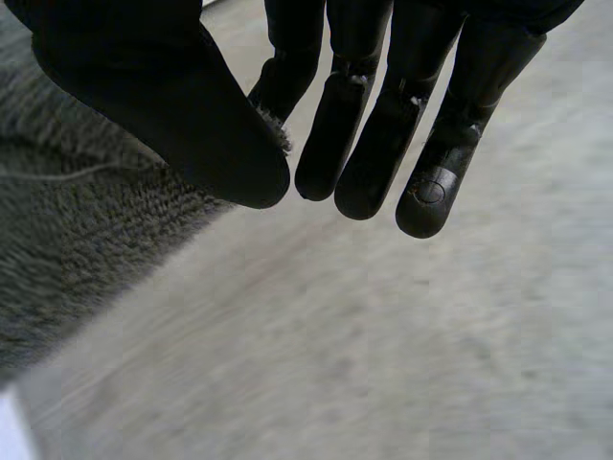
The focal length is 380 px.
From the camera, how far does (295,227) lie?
61.9 cm

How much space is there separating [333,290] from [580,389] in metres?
0.35

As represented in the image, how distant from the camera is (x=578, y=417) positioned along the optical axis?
488 mm

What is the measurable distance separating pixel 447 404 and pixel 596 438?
18.4cm

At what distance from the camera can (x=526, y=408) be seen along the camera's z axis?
49.5 cm

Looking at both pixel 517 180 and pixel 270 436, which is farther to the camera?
pixel 517 180

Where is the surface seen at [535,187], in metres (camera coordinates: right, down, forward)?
(0.387, -0.066, 0.622)

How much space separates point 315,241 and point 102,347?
35.8 centimetres

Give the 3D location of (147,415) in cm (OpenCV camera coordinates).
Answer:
(-21.4, 26.0, 51.6)

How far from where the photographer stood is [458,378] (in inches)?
20.24

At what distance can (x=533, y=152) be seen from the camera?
0.65 m

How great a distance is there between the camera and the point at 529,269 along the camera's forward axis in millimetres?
569

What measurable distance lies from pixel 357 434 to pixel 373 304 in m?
0.17

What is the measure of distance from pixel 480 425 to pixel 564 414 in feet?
0.37

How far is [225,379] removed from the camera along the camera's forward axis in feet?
1.74

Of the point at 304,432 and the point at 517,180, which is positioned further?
the point at 517,180

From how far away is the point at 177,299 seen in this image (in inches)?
22.82

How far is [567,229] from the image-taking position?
590mm

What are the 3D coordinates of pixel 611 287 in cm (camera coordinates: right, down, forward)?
(45.4, 9.0, 55.0)

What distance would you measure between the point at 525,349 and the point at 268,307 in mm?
369

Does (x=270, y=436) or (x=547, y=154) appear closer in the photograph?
(x=270, y=436)
